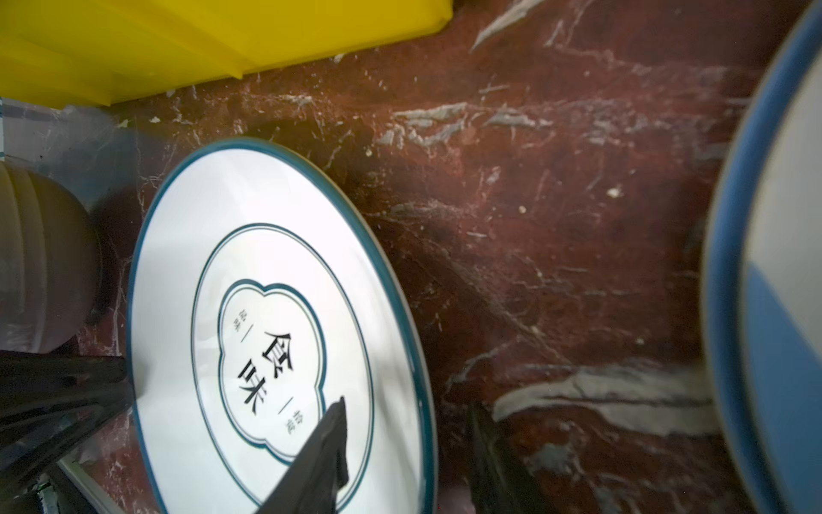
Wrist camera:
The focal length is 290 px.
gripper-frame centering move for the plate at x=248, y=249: Left: 75 mm and up: 24 mm.
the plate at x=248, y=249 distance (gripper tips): 105 mm.
